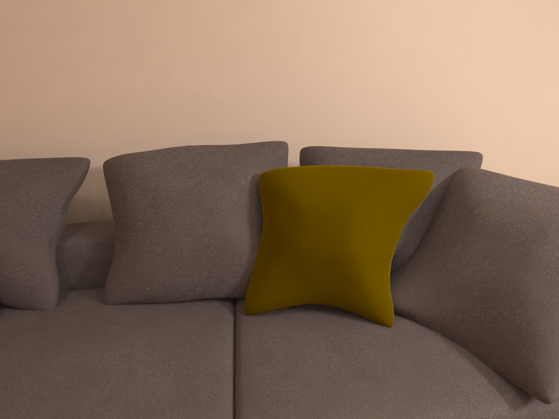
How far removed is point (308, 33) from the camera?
2305 mm

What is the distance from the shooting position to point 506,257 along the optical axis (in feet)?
4.71

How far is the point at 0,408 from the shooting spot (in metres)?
1.35

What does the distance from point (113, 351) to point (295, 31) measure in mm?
1615

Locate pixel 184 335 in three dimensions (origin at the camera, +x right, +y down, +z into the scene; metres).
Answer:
(-0.32, 0.43, 1.65)

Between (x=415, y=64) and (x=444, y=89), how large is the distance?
202mm

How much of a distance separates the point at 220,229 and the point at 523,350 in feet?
3.48

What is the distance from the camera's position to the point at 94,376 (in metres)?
1.44

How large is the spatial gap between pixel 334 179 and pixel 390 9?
1064 millimetres

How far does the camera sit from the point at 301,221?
5.49ft

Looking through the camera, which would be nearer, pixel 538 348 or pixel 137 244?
pixel 538 348

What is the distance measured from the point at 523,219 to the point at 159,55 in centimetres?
171

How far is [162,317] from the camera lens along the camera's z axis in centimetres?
178

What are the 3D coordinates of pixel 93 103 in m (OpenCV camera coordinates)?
(-0.89, -0.51, 2.32)

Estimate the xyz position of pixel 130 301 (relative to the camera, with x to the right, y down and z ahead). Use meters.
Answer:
(-0.58, 0.36, 1.88)

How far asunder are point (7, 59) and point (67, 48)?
28 cm

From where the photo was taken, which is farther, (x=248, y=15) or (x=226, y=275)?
(x=248, y=15)

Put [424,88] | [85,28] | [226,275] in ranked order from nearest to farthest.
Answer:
1. [226,275]
2. [85,28]
3. [424,88]

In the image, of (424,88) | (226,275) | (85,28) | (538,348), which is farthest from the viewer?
(424,88)

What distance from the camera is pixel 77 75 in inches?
89.6

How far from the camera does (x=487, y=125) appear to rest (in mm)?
2522

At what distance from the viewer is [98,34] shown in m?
2.23

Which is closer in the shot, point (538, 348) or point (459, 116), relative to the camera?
point (538, 348)
